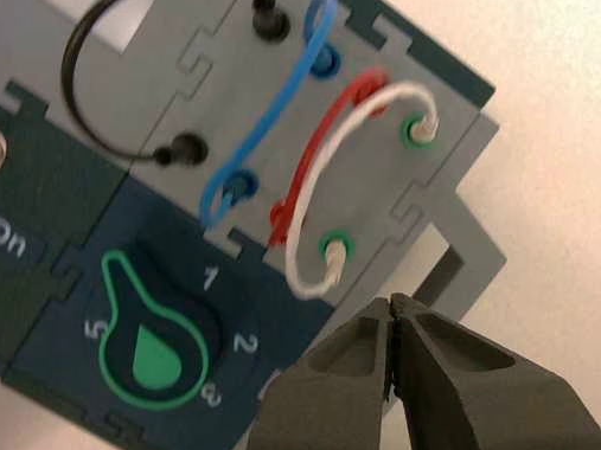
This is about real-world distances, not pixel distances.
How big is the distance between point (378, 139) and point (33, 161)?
133mm

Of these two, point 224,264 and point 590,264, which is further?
point 590,264

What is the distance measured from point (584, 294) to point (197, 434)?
0.765 ft

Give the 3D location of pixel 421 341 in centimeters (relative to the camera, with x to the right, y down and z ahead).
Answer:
(2.5, 2.4, 10.1)

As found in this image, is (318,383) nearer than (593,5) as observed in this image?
Yes

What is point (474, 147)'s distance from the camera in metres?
0.192

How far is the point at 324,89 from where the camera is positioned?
191mm

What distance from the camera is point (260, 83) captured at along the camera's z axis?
0.193m

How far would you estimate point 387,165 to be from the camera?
0.645ft

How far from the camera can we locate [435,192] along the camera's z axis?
0.649 ft

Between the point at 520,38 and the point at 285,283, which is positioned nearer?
the point at 285,283

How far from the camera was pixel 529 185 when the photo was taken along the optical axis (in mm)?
280

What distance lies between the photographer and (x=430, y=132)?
19.0 centimetres

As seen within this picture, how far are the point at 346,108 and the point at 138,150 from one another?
8.2cm

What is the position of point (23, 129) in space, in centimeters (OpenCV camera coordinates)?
(-10.4, -3.6, 20.3)

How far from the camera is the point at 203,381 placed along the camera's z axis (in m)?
0.214

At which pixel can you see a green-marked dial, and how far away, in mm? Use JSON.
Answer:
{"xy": [155, 351], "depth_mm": 213}

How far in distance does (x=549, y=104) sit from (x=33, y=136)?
25.3cm
